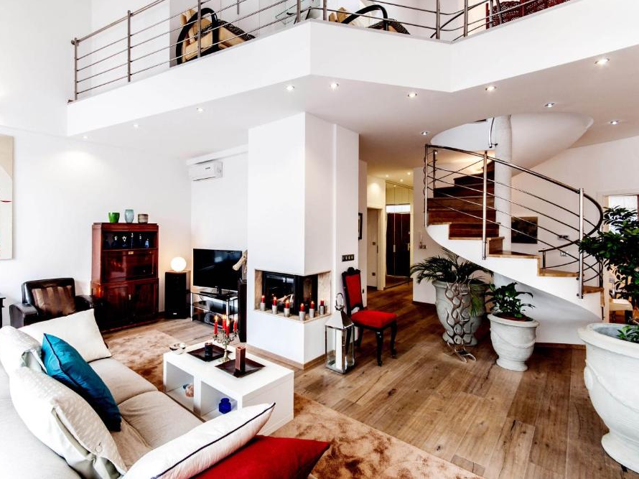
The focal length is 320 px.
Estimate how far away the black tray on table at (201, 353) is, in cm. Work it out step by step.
Edges: (188, 353), (224, 349)
Real size ~ 32.7 cm
Size in pixels = sqrt((224 - 188)**2 + (353 - 349)**2) = 36 px
Depth = focal length * real size / size in pixels = 320 * 32.7 / 36 = 290.7 cm
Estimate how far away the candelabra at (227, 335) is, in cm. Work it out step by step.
Edges: (224, 314), (226, 361)
Real size ~ 38.6 cm
Size in pixels = sqrt((226 - 224)**2 + (361 - 314)**2) = 47 px
Depth = focal length * real size / size in pixels = 320 * 38.6 / 47 = 262.8 cm
